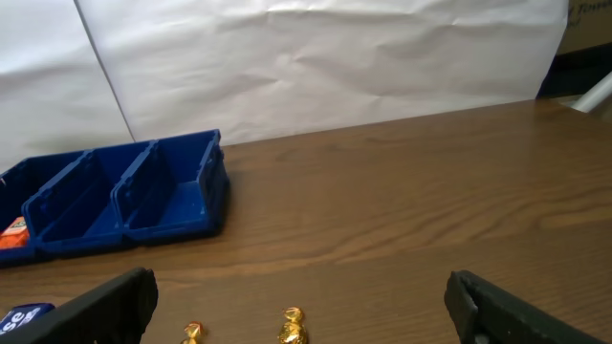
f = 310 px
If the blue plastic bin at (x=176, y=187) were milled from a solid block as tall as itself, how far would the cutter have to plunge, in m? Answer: ~0.078 meters
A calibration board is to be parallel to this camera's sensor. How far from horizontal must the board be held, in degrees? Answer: ~60 degrees
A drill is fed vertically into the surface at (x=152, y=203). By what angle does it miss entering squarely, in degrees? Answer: ~87 degrees
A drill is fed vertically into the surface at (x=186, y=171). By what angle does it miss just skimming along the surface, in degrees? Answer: ~4 degrees
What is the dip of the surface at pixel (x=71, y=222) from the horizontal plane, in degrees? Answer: ~86 degrees
